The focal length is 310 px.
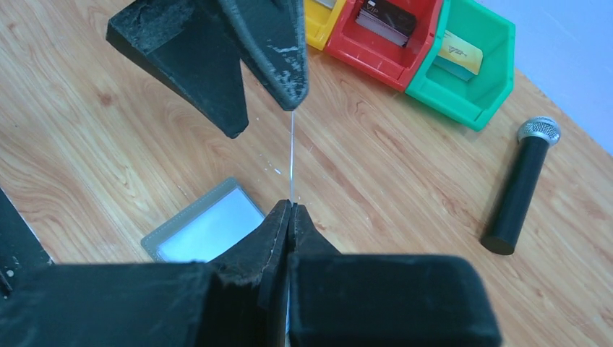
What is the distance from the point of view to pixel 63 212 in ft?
0.905

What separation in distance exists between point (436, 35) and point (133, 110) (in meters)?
0.377

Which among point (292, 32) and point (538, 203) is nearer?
point (292, 32)

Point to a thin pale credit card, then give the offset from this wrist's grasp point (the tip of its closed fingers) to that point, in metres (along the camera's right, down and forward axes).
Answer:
(291, 155), offset (-0.007, -0.036, 0.207)

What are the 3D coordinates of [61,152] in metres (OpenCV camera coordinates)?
(-0.232, -0.018, 0.295)

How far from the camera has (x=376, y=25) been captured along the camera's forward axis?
1.560ft

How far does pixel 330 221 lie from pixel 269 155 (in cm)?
10.1

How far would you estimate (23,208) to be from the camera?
0.881ft

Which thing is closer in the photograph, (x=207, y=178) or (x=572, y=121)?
(x=207, y=178)

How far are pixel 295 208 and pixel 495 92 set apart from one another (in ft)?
1.316

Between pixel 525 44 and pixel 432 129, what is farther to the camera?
pixel 525 44

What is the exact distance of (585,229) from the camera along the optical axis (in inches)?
17.48

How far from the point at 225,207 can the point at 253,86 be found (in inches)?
6.58

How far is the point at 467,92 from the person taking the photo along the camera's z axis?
48.1 cm

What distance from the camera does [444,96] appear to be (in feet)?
1.351

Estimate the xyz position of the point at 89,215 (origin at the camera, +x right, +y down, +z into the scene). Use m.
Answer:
(-0.195, 0.040, 0.280)

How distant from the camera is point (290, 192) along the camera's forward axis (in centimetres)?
34.2

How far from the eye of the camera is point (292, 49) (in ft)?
0.382
